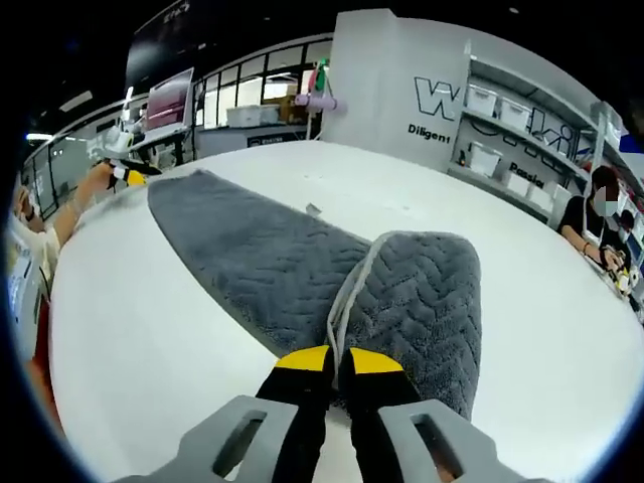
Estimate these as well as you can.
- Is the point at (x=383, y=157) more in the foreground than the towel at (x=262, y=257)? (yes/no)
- No.
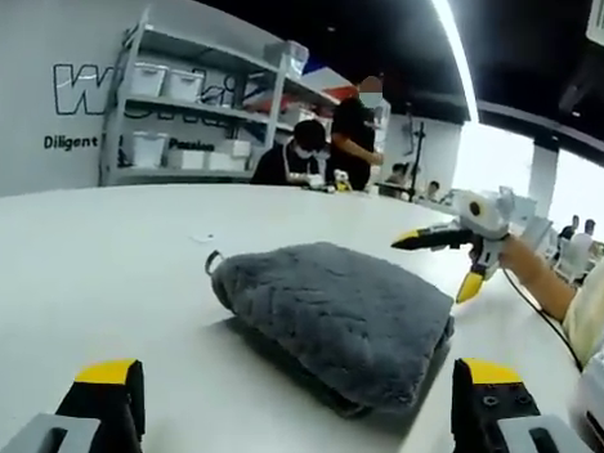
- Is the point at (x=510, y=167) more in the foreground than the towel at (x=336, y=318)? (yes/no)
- No.
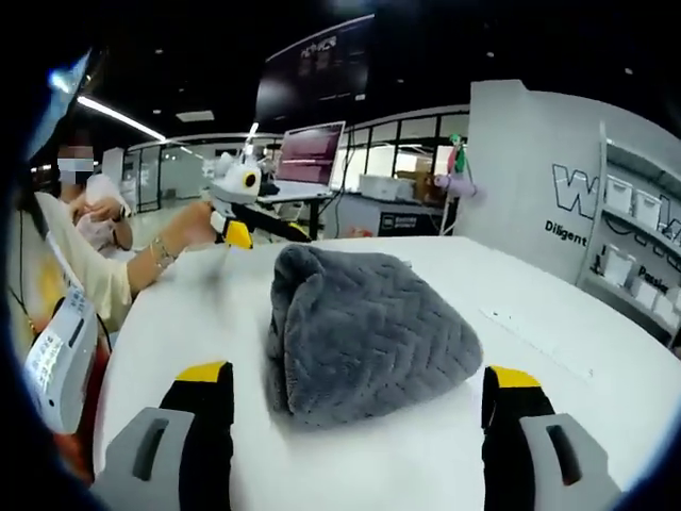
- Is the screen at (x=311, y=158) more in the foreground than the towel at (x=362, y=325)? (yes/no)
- No.
